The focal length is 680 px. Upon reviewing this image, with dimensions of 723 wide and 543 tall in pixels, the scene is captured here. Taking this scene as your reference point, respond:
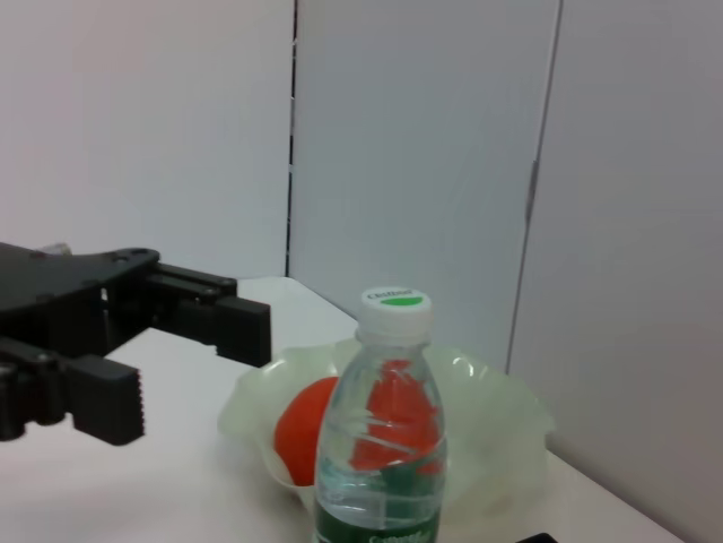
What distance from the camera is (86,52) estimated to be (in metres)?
0.71

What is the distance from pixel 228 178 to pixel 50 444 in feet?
1.35

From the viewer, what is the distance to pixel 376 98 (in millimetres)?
683

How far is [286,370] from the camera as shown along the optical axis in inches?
20.06

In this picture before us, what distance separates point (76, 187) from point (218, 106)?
179 mm

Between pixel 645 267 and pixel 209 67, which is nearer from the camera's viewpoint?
pixel 645 267

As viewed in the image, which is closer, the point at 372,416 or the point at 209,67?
the point at 372,416

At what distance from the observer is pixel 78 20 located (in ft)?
2.30

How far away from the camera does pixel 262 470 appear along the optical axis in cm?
47.4

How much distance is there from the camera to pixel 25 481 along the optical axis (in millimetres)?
443

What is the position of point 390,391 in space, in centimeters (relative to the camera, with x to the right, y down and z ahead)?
(0.9, 4.9, 28.5)

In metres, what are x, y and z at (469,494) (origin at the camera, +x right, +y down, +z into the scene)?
(0.066, 0.146, 0.454)

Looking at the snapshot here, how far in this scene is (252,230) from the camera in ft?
2.79

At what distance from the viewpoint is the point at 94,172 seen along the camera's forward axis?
750 mm

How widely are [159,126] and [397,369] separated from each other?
0.57 m

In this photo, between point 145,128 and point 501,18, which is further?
point 145,128

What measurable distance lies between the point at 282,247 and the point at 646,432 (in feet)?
1.74
